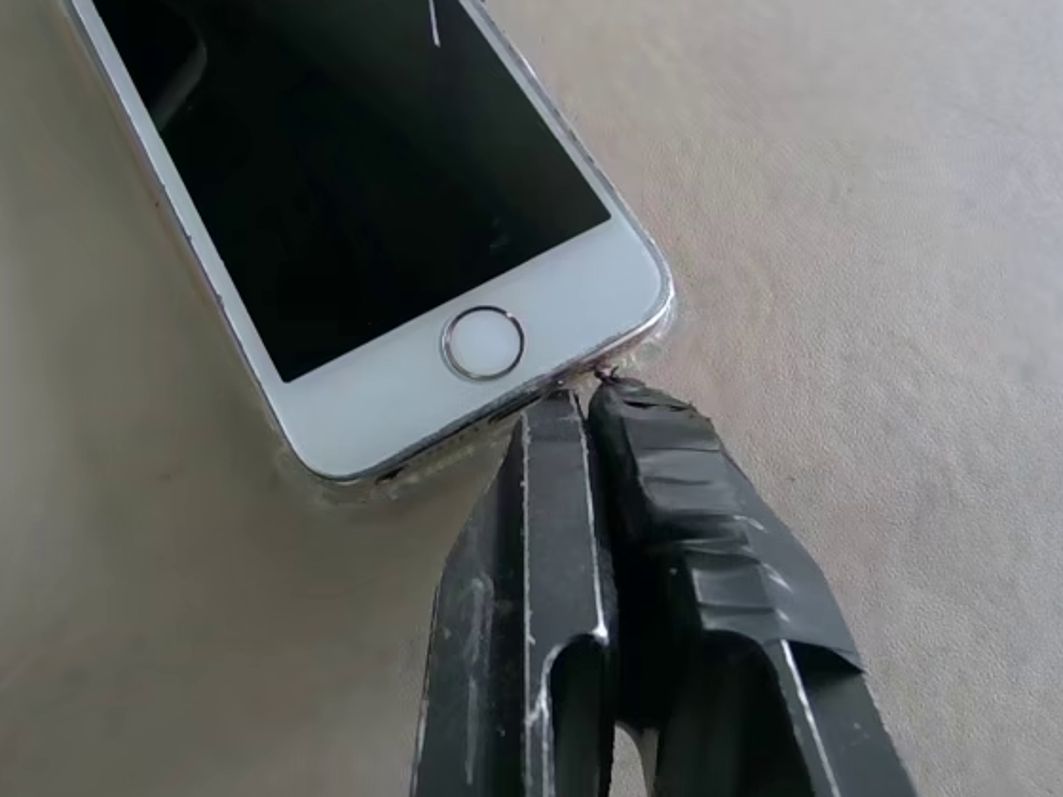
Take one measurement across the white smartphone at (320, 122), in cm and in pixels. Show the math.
Physical size ≈ 5.8 cm
Opposite edges: (169, 202), (497, 30)
Apparent size = √((497 − 169)² + (202 − 30)²) = 370 px
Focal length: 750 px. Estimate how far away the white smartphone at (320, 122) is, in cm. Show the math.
Depth = focal length × physical size / apparent size = 750 × 5.8 / 370 = 11.8 cm
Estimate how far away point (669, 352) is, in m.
0.118
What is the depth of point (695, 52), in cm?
14.2
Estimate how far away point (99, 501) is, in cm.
10.5
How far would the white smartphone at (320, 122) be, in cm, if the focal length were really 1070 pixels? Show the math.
Depth = focal length × physical size / apparent size = 1070 × 5.8 / 370 = 16.8 cm
